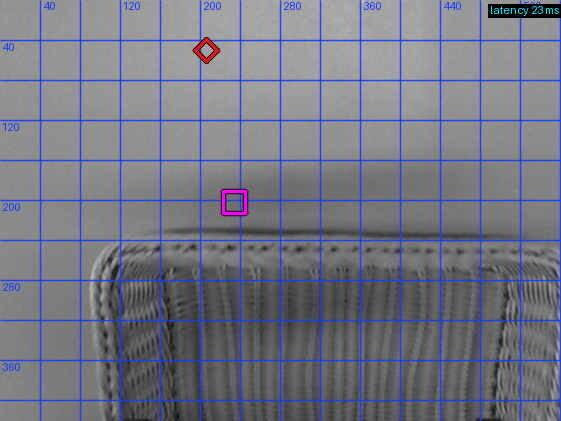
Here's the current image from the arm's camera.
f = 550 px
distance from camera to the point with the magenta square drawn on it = 0.428 m
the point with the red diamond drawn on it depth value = 0.406 m
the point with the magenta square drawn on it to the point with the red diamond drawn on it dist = 0.113 m
